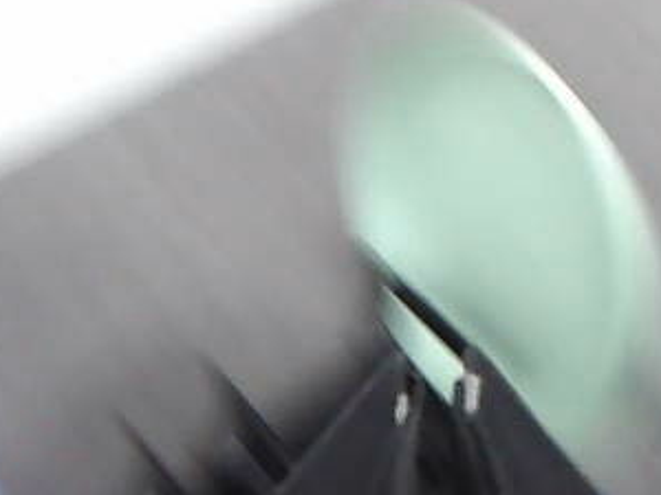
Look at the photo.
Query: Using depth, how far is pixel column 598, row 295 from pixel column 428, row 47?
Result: 14.4 cm
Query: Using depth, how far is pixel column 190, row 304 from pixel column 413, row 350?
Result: 15.9 cm
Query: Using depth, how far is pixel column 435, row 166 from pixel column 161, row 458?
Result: 20.9 cm
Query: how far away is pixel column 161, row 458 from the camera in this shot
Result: 55.0 cm
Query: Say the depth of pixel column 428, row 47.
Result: 47.3 cm
